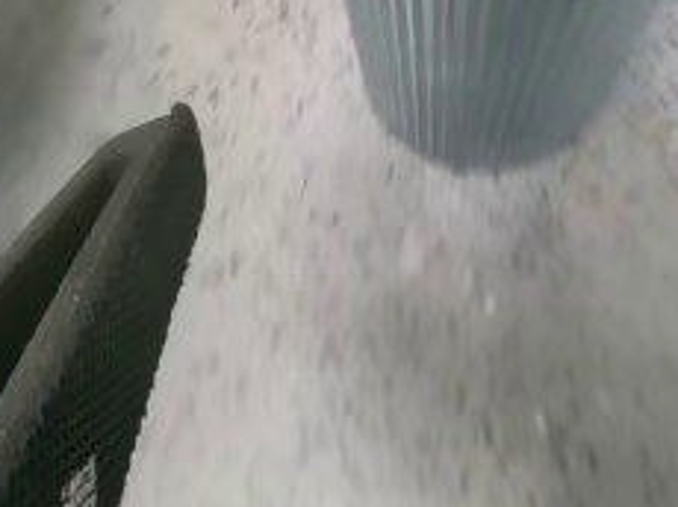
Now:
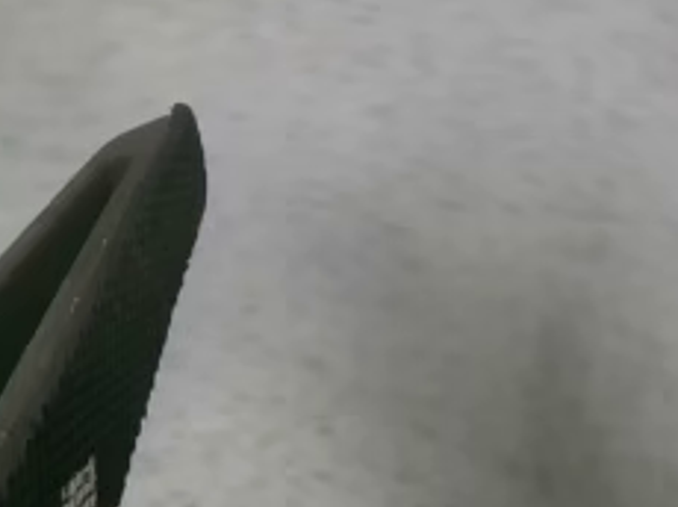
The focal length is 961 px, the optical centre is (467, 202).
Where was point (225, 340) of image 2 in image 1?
out of view
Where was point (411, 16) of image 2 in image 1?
out of view
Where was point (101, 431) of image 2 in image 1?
on the gripper
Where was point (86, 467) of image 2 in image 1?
on the gripper
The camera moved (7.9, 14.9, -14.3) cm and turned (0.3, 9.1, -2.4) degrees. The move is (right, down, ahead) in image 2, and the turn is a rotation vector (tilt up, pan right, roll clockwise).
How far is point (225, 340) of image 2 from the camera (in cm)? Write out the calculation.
Match in image 1: out of view, so can't triangulate
Depth by eye: about 34.4 cm
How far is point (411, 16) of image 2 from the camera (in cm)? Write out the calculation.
Match in image 1: out of view, so can't triangulate
Depth by eye: about 40.8 cm
